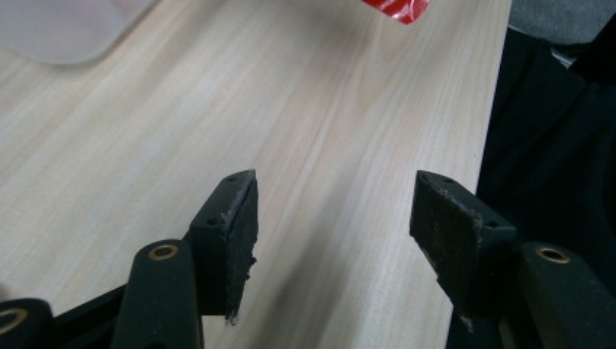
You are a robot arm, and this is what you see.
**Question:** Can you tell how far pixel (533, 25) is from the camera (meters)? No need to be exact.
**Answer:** 1.20 m

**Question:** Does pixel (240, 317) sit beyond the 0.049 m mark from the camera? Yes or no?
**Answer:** yes

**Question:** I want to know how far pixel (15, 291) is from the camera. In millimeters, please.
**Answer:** 112 mm

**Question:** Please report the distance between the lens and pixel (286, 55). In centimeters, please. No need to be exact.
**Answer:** 17 cm

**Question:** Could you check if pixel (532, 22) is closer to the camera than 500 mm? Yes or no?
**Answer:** no

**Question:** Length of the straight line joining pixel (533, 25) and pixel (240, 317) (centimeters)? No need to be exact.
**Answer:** 153 cm

